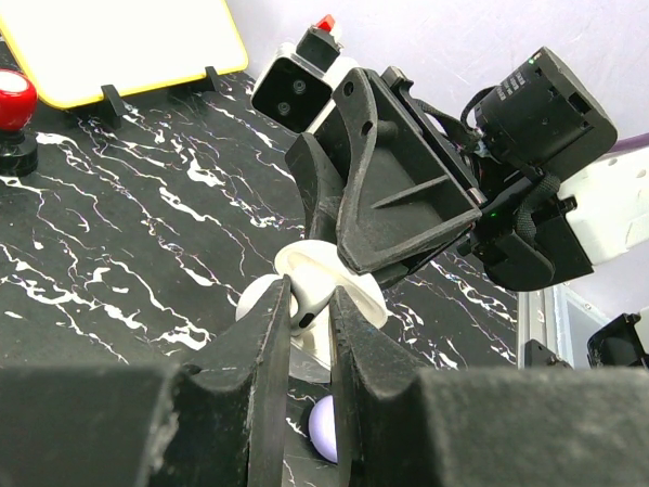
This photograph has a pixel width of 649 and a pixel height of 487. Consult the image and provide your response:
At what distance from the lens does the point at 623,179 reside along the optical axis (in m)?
0.266

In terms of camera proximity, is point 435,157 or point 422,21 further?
point 422,21

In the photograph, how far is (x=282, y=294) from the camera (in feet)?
0.435

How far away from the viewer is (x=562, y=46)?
1.682ft

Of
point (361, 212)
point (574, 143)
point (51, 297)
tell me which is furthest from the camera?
point (51, 297)

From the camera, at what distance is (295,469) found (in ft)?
0.985

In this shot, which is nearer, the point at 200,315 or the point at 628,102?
the point at 200,315

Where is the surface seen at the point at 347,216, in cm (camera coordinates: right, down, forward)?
(0.9, -1.0, 16.3)

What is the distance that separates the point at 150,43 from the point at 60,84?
122 millimetres

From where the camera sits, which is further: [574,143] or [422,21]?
[422,21]

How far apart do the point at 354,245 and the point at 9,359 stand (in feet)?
0.789

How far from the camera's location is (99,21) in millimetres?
410

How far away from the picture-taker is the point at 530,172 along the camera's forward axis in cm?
27.1

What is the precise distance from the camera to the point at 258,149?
0.520 meters

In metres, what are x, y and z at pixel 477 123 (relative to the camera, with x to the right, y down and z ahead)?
(0.096, -0.076, 0.268)

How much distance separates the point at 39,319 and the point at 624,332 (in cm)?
47.6

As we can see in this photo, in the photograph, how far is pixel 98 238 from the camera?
338mm

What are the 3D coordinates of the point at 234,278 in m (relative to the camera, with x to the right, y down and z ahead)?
(-0.081, 0.031, 0.380)

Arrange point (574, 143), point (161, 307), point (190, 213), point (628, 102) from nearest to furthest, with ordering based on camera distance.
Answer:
point (574, 143) < point (161, 307) < point (190, 213) < point (628, 102)

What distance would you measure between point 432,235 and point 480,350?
35.7 cm

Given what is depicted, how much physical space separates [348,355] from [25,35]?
424 mm

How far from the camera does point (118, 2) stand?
0.431m

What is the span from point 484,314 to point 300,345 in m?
0.433
